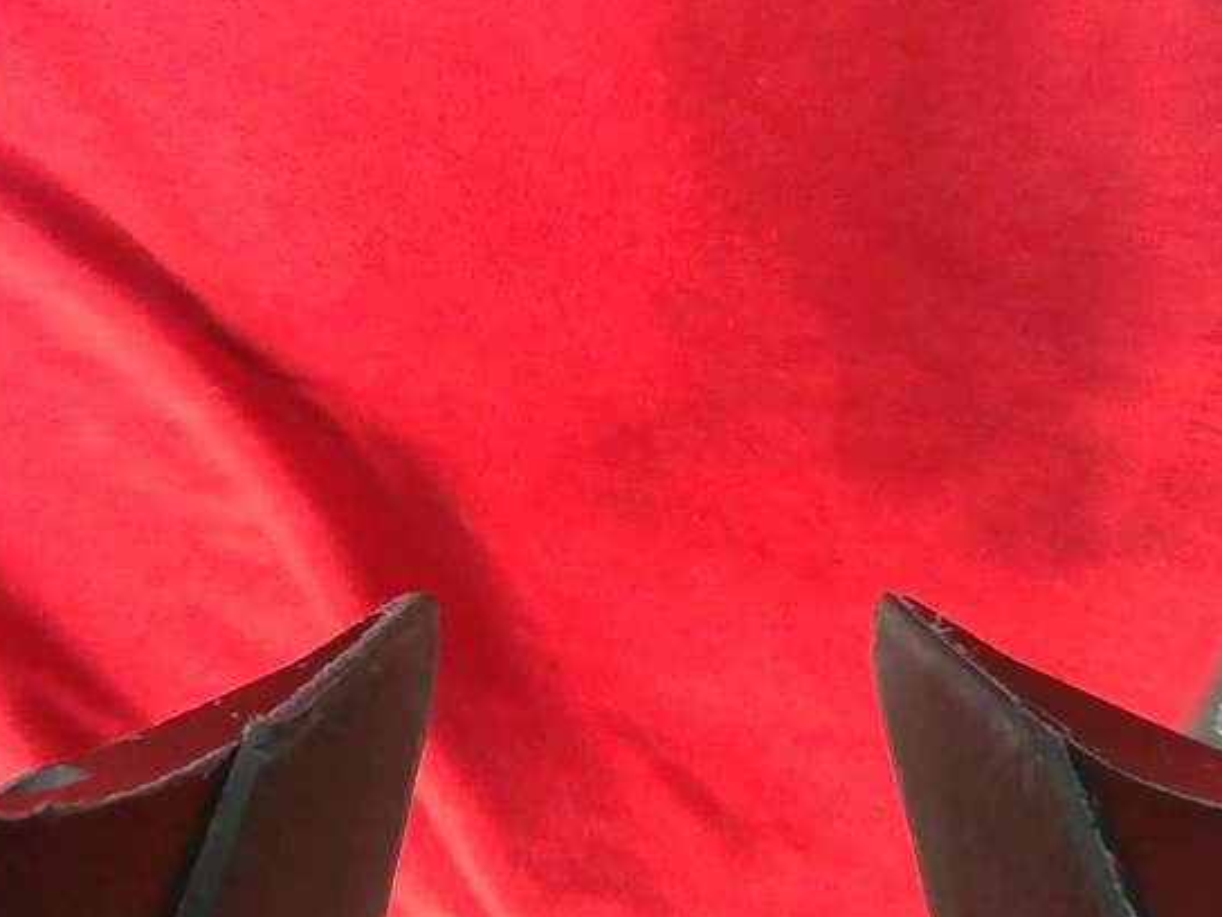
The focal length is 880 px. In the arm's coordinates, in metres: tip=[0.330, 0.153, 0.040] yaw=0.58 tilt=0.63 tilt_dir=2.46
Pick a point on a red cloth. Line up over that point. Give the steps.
Red cloth: pixel (650, 309)
Spot straight below the gripper: (686, 559)
Gap right in the image: about -0.006 m
Gap up in the image: about 0.049 m
Image right, in the arm's axes = (cos(yaw), sin(yaw)) = (cos(0.58), sin(0.58)) = (0.836, 0.548)
Image up, in the arm's axes = (-sin(yaw), cos(yaw)) = (-0.548, 0.836)
Move = gap right * image right + gap up * image up = -0.006 * (0.836, 0.548) + 0.049 * (-0.548, 0.836) = (-0.032, 0.038) m
New position = tip + move = (0.330, 0.153) + (-0.032, 0.038) = (0.298, 0.191) m
Distance to move = sqrt((-0.032)^2 + 0.038^2) = 0.050 m
Lined up to begin with (within 0.02 m)? 0.050 >= 0.02, so no
